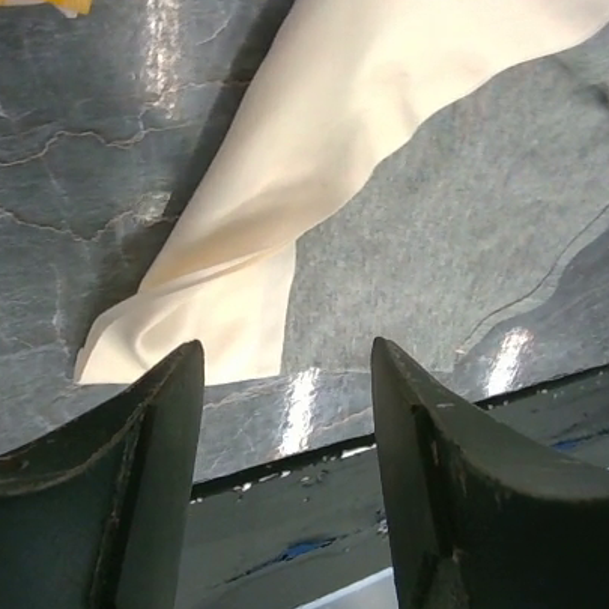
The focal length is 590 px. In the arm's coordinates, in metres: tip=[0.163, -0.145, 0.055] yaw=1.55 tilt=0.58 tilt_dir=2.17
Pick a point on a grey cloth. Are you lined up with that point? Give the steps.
Grey cloth: pixel (462, 232)
Going straight down, the gripper lands at: (223, 277)
Offset right in the picture ≈ 0.104 m
Offset up in the picture ≈ -0.014 m, after correcting for the viewing angle (in raw pixels, the point is above the landing spot)
Picture right, in the arm's axes = (cos(yaw), sin(yaw)) = (cos(1.55), sin(1.55)) = (0.021, 1.000)
Picture up, in the arm's axes = (-sin(yaw), cos(yaw)) = (-1.000, 0.021)
Move = offset right × picture right + offset up × picture up = 0.104 × (0.021, 1.000) + (-0.014) × (-1.000, 0.021) = (0.016, 0.104) m
Goal = tip + move = (0.163, -0.145) + (0.016, 0.104) = (0.179, -0.041) m
Distance to move = √(0.016² + 0.104²) = 0.105 m
Lined up (within 0.02 m)? 0.105 ≥ 0.02, so no
